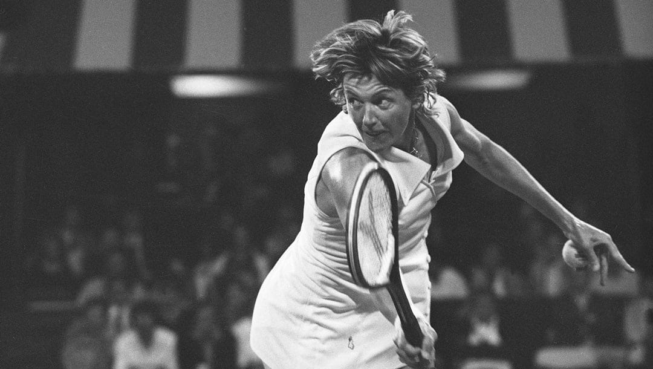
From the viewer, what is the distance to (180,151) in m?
8.58

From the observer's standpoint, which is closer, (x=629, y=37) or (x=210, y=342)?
(x=210, y=342)

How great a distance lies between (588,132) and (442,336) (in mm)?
2805

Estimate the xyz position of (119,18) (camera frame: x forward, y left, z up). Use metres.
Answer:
(8.30, 1.08, 0.87)

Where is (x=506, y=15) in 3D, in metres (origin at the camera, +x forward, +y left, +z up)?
(8.49, -0.96, 0.90)

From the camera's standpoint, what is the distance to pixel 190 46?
8391mm

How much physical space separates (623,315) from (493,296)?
2.36 ft

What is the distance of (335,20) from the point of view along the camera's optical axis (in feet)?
27.3

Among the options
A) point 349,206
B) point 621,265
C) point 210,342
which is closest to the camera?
point 349,206

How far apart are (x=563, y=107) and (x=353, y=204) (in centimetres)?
697

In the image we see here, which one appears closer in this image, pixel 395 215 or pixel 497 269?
pixel 395 215

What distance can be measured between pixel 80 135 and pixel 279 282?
227 inches

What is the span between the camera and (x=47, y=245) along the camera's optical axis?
8258 millimetres

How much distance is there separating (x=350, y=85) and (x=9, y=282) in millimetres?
5512

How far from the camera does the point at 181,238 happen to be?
8.09 meters

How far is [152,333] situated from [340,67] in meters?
4.51

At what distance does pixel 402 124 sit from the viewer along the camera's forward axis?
269 centimetres

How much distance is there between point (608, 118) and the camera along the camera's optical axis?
9016mm

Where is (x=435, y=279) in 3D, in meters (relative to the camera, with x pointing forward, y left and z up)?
(7.54, -0.52, -0.45)

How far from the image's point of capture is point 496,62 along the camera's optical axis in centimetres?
898

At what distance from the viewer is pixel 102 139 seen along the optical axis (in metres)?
8.75

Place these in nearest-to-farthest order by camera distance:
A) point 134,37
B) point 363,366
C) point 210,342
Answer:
point 363,366
point 210,342
point 134,37

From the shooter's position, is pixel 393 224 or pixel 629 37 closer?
pixel 393 224
